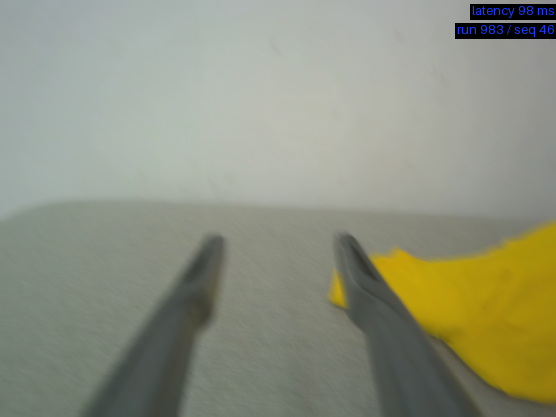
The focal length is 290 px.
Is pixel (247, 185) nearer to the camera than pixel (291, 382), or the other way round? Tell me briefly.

Going with pixel (291, 382).

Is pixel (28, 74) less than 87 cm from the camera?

Yep

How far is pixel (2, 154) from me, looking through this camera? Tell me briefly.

That's 55.8 cm.

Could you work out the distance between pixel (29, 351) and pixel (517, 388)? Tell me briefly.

Somewhere around 34.1 cm.

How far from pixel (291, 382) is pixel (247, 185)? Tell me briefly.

It comes to 42.9 cm.

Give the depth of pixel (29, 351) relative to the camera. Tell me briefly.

20.9 cm, roughly.

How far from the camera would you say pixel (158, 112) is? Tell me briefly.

I'd estimate 51.4 cm.

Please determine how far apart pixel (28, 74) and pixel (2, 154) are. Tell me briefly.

Somewhere around 18.3 cm.

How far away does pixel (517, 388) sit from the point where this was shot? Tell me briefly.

Its depth is about 17.5 cm.

